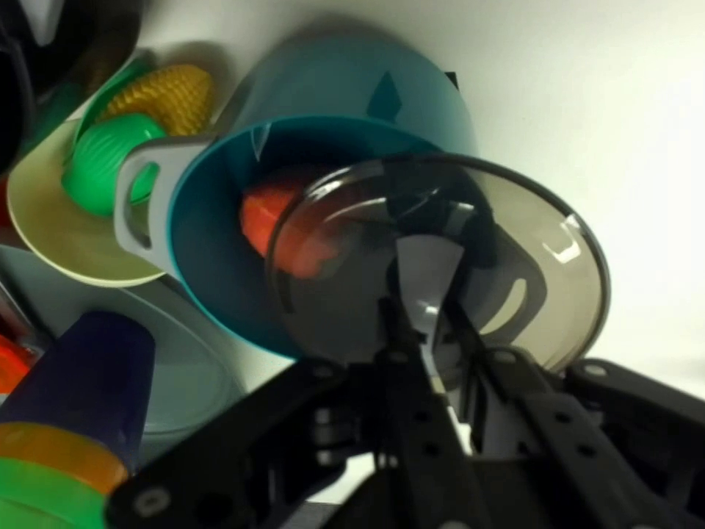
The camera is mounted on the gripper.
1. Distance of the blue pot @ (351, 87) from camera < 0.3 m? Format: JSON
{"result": true}
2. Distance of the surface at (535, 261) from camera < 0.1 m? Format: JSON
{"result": false}
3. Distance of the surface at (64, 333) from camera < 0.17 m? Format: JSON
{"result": false}
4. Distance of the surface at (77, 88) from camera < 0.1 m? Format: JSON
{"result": false}
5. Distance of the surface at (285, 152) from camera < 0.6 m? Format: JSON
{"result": true}
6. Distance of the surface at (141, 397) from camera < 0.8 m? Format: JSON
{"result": true}
